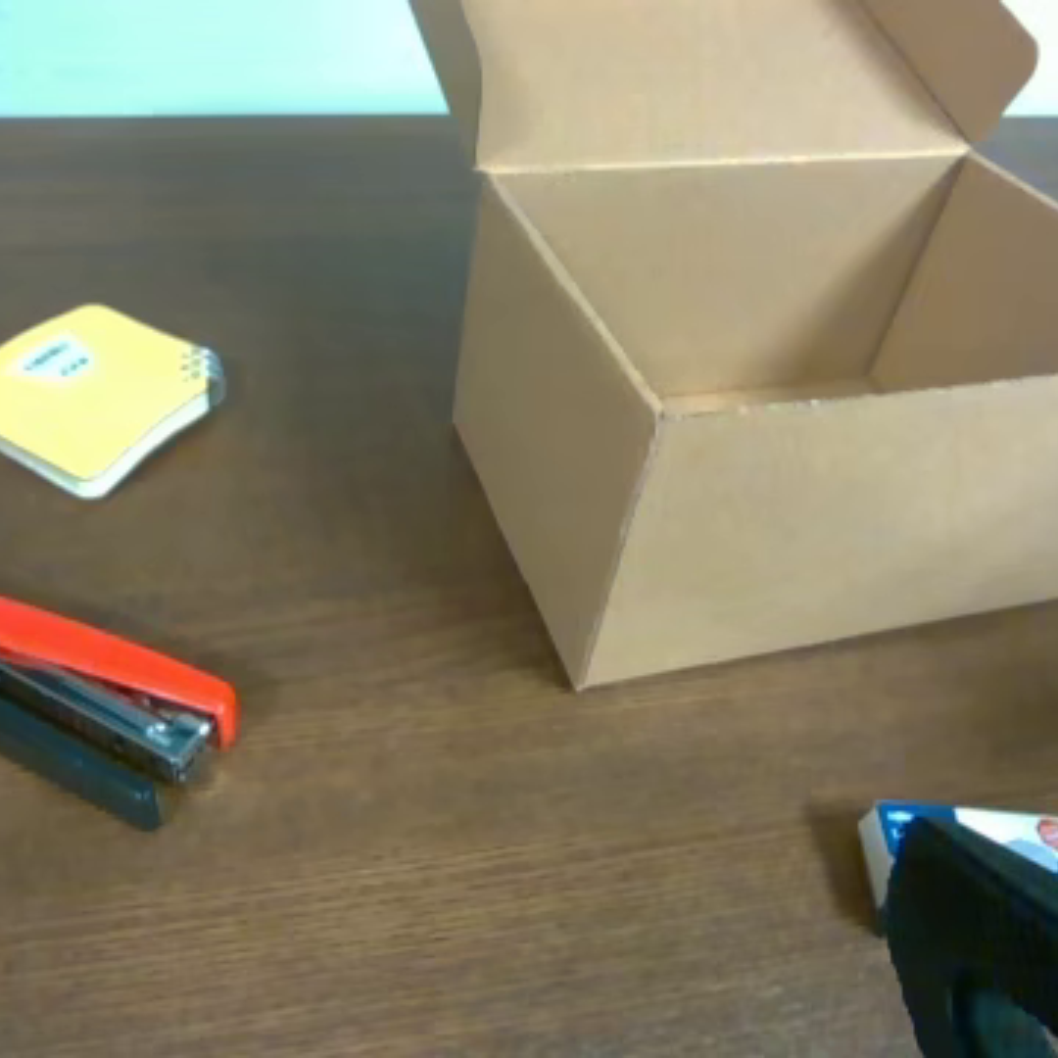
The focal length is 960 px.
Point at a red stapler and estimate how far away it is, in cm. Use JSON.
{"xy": [104, 715], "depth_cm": 24.6}
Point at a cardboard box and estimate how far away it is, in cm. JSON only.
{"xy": [830, 451], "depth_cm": 23.9}
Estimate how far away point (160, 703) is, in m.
0.25
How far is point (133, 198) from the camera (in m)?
0.48
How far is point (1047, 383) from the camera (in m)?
0.24
